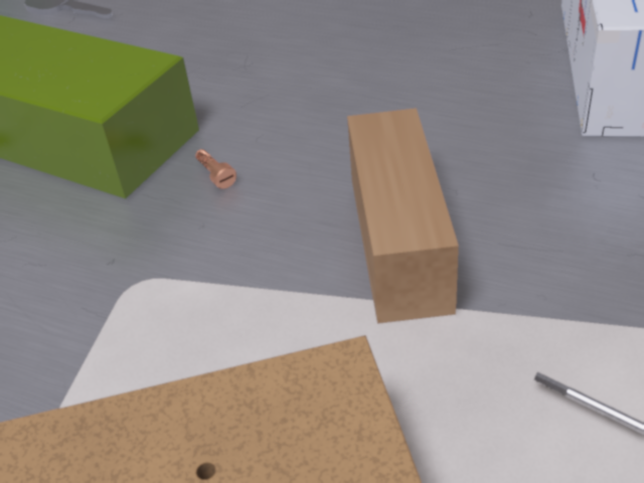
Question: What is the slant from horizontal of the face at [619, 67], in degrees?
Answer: Roughly 90 deg

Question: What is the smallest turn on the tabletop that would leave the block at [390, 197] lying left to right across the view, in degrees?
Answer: Roughly 85 deg

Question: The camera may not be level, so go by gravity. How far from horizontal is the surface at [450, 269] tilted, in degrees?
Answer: Roughly 90 deg

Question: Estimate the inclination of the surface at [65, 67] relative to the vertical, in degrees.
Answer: Roughly 90 deg

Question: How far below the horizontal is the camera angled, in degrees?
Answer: Roughly 42 deg

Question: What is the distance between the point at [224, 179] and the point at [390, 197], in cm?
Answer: Roughly 9 cm

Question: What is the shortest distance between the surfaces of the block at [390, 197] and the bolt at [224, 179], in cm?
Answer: Roughly 5 cm

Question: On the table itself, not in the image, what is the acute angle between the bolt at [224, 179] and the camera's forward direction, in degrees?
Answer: Roughly 31 deg

